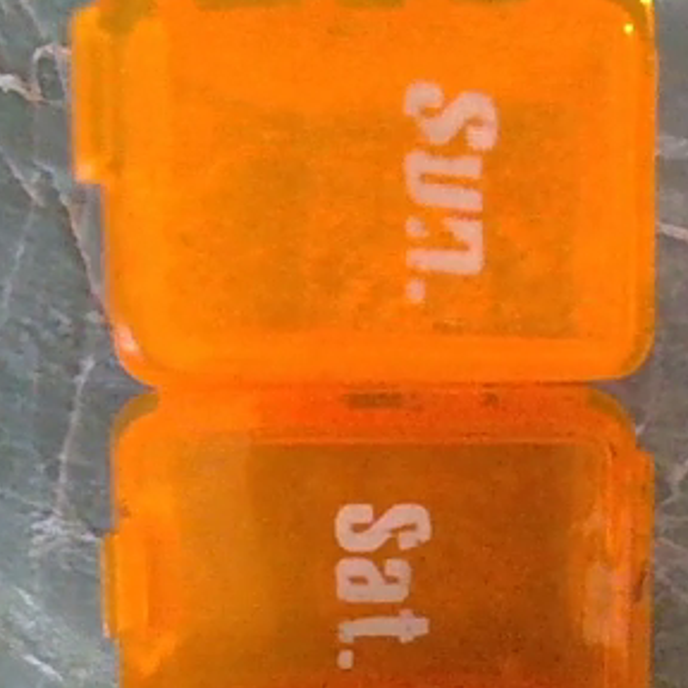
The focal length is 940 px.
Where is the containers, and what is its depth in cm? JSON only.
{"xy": [376, 543], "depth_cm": 6.8}
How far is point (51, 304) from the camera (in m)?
0.100
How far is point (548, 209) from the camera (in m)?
0.066
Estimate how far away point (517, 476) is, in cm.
6.7
